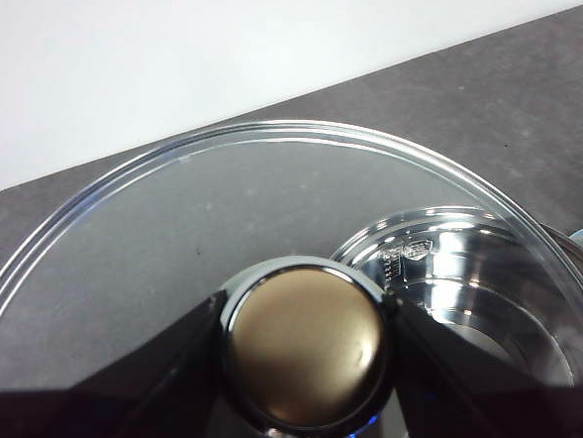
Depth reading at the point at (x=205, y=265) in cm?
58.9

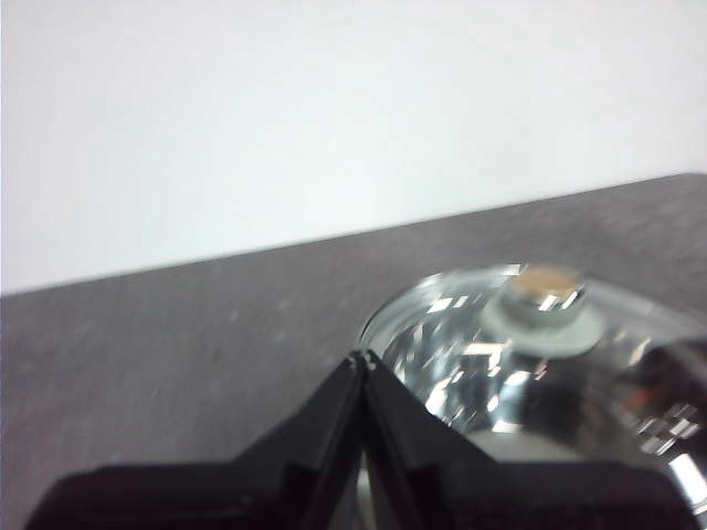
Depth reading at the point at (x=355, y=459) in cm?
11.4

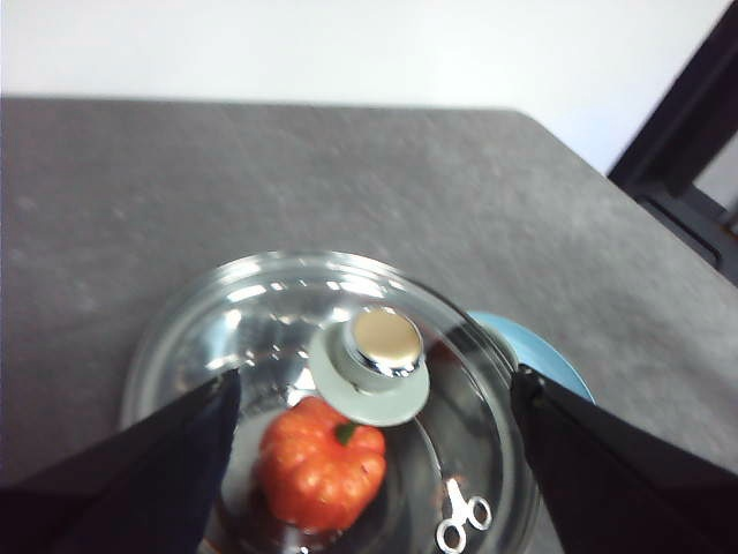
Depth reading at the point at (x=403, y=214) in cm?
71.5

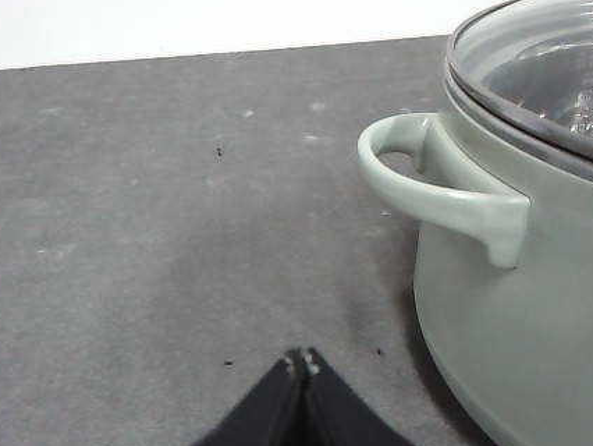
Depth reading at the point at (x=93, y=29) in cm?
71.8

